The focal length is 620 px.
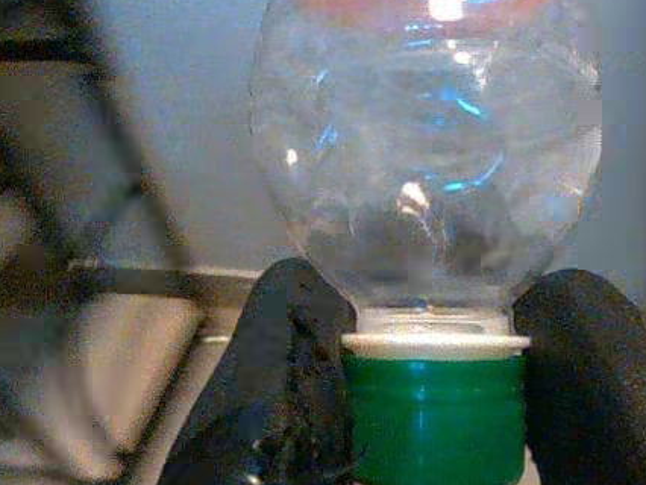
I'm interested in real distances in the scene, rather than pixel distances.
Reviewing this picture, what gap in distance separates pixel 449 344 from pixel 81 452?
917mm

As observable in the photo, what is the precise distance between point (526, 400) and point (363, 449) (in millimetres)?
23

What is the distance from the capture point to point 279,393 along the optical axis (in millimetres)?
65

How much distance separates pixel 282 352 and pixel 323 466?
0.013 meters

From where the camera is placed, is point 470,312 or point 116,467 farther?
point 116,467

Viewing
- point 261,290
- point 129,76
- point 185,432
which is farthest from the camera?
point 129,76

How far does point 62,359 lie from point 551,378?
102.5 cm

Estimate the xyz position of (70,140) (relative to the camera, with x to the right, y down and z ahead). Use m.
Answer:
(-0.353, -0.144, 0.902)

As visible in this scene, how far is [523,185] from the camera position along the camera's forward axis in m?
0.080

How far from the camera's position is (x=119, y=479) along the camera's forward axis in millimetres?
881

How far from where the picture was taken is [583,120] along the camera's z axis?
0.083 metres

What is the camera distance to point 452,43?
0.077 m

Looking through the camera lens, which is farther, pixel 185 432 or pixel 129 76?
pixel 129 76

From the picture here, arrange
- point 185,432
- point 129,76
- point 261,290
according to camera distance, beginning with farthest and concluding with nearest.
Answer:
point 129,76, point 261,290, point 185,432

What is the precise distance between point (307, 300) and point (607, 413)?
1.54 inches

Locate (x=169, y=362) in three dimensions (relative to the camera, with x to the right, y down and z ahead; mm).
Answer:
(-233, 184, 967)

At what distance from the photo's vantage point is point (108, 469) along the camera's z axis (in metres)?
0.872

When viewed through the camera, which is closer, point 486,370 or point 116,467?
point 486,370

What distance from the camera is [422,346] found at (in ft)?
0.244

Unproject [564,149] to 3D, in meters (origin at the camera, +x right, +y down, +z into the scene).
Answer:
(0.033, -0.013, 0.082)

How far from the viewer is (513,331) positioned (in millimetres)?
84

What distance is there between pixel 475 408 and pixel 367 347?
0.050 feet

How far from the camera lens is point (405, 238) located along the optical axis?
0.079 m
